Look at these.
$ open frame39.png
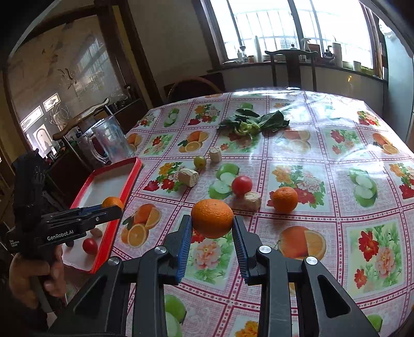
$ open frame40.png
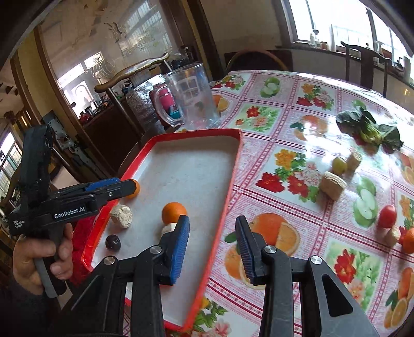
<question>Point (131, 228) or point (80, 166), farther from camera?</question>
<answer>point (80, 166)</answer>
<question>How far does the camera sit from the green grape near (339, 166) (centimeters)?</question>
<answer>17.2</answer>
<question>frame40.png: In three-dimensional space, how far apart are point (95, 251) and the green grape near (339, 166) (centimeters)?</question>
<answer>40.6</answer>
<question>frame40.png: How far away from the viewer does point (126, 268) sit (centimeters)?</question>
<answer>6.3</answer>
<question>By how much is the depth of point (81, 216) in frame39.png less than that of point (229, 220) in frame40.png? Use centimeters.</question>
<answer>6.2</answer>
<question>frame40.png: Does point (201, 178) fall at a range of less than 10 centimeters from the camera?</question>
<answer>No.</answer>
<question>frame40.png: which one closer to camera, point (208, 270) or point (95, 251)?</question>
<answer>point (208, 270)</answer>
